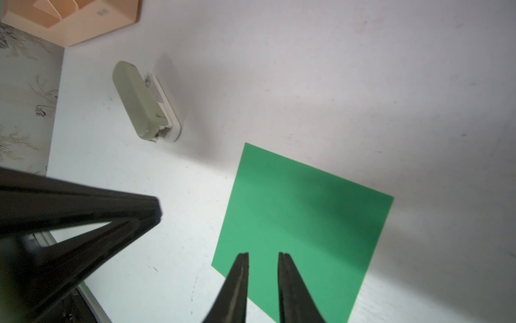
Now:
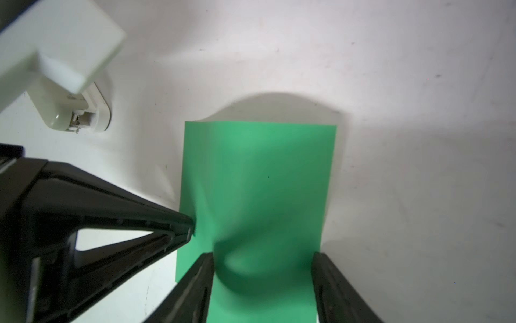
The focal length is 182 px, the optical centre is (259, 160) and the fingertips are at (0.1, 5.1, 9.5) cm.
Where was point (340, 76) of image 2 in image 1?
[383, 125]
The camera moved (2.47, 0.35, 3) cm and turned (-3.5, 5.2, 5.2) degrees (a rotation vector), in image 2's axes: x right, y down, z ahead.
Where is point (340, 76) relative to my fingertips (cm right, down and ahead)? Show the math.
Same point in image 1: (383, 125)
Lens distortion: small, but non-square pixels can throw off triangulation
Depth by eye ≈ 8.5 cm
Right of the camera ≈ 3.8 cm
Down from the camera ≈ -3.6 cm
Offset = (right, down, depth) − fingertips = (3.8, -3.6, 8.5) − (0.1, 5.1, 9.5) = (3.7, -8.7, -1.0) cm
Between the fingers? no
